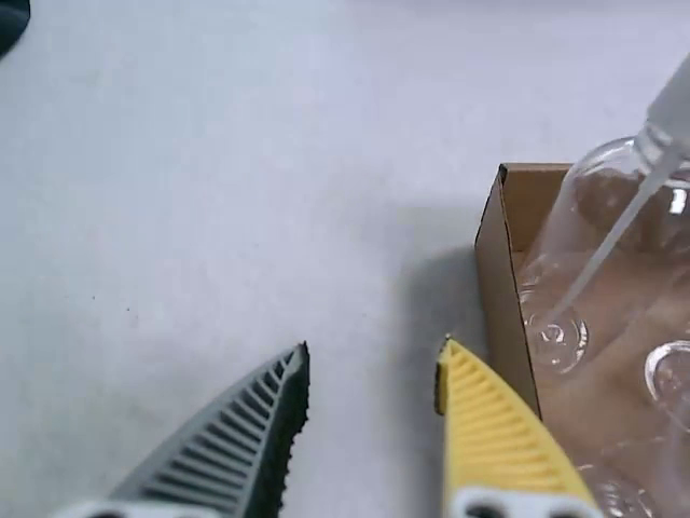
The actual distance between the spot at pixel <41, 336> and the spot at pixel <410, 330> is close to 16.4 centimetres.
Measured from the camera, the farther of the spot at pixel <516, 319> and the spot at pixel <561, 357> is the spot at pixel <561, 357>.
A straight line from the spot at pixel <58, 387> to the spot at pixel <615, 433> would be 22.5 centimetres long.
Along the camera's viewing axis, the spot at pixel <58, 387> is 20.3 centimetres out.
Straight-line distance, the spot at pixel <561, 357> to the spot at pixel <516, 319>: 5.0 centimetres.
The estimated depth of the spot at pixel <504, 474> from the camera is 8.5 centimetres.
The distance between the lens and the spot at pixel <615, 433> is 19.0 centimetres.
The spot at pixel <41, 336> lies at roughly 21.6 centimetres from the camera.
